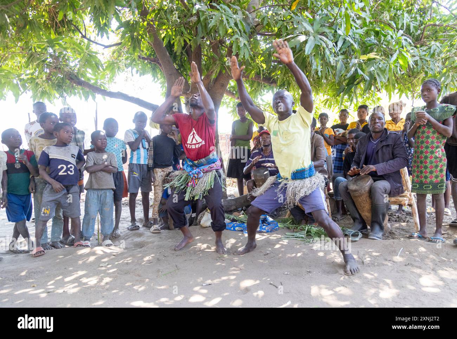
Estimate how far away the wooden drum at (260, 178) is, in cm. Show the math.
Opposite edges: (260, 167), (260, 186)
Real size ≈ 32.0 cm
Size in the image = 186 - 167 = 19 px
Focal length ≈ 330 px
Distance from the camera = focal length * real size / size in the image = 330 * 32.0 / 19 = 555.8 cm
